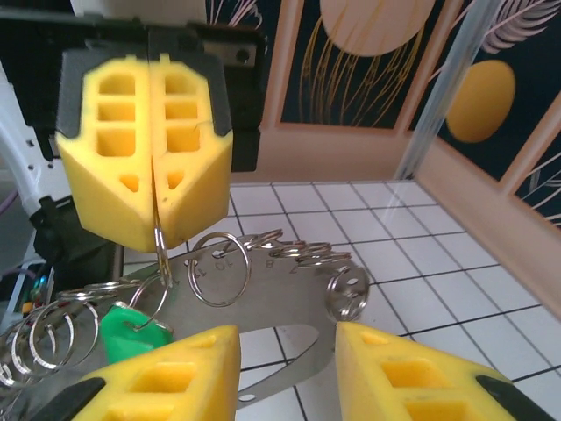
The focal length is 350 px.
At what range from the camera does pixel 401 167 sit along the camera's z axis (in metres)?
0.97

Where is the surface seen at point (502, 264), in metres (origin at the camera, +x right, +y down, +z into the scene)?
(0.452, 0.102, 0.697)

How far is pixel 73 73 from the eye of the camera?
10.8cm

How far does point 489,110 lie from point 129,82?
83.3cm

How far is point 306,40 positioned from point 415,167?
474 mm

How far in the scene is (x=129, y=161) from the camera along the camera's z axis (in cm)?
9.8

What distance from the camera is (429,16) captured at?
0.72 m

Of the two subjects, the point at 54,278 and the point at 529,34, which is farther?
the point at 529,34

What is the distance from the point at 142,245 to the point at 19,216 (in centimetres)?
59.7

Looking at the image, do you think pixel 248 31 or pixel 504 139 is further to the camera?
pixel 504 139

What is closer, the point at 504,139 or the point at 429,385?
the point at 429,385

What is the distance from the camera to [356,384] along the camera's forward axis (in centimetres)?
7.1

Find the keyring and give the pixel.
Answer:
[347, 295]

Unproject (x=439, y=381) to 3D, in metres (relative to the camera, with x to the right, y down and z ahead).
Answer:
(0.030, 0.032, 0.065)

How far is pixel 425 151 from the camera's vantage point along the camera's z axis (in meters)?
0.92

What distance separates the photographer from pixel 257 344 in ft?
1.51

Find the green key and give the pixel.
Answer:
(131, 331)

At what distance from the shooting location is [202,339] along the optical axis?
0.266 ft

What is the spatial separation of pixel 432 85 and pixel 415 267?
0.47 meters
